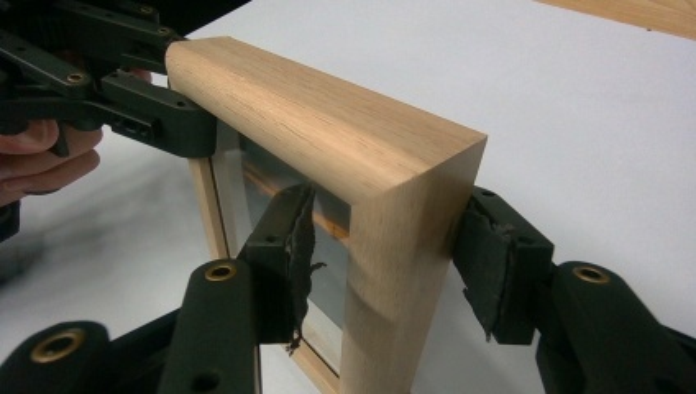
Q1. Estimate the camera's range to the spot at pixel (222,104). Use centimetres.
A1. 10.2cm

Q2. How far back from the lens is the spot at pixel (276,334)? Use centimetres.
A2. 7.1cm

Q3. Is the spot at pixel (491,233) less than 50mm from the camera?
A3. no

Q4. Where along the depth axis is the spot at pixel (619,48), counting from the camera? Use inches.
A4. 9.7in

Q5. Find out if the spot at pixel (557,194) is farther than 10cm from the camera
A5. yes

